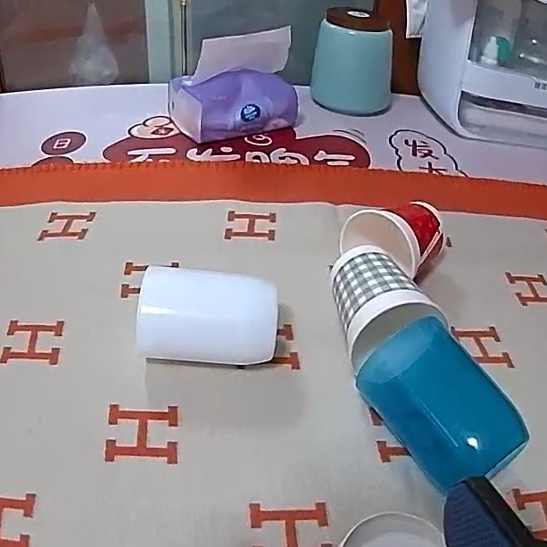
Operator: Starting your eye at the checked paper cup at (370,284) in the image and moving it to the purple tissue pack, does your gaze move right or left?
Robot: left
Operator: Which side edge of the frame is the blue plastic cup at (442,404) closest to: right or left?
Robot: right
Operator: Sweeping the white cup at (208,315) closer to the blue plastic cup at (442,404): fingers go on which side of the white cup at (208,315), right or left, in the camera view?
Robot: left
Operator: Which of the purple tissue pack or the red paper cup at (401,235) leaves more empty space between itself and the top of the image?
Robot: the red paper cup
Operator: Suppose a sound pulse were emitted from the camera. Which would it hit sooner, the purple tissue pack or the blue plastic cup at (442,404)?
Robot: the blue plastic cup
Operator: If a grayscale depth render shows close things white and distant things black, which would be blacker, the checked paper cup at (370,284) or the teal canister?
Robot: the teal canister
